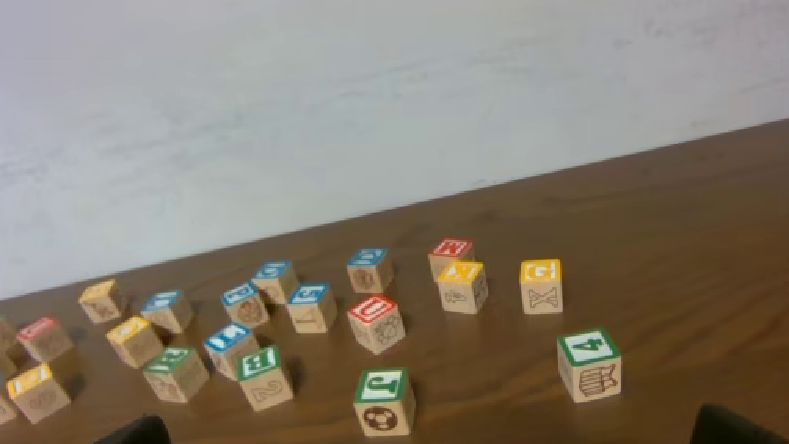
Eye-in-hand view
- In this image, is the pale pineapple block located at [312, 312] narrower than 7 centimetres? (Y/N)
- Y
- Distance of the wooden block located at [135, 341] from the lens? No need to be exact. Don't use digits.
- forty-four centimetres
- What is the distance between the camera and the pale pineapple block located at [312, 312]? No need to be exact. Don't use digits.
- forty-two centimetres
